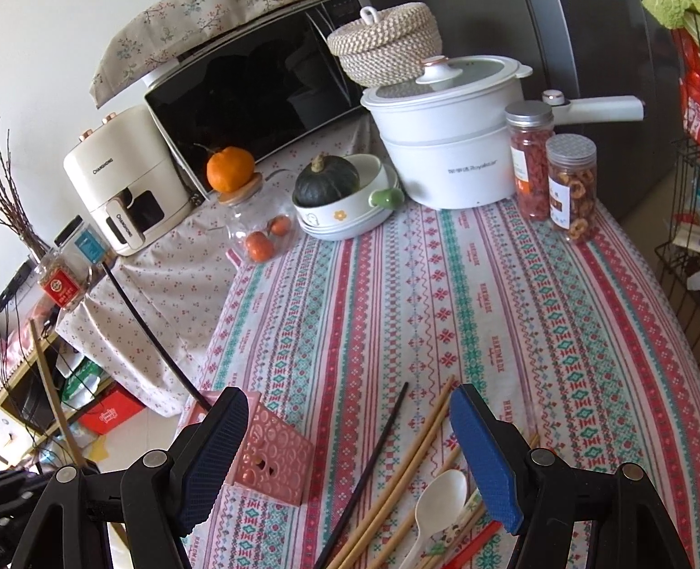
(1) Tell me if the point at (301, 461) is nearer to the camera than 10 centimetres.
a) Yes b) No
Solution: b
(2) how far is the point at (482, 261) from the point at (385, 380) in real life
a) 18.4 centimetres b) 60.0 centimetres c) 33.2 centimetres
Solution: a
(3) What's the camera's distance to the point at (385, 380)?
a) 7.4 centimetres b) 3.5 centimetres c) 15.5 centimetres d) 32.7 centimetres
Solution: d
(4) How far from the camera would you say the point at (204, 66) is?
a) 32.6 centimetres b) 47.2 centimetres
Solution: b
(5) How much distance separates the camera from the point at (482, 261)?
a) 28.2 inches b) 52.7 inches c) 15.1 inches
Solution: c
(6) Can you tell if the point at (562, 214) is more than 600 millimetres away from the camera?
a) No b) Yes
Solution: a
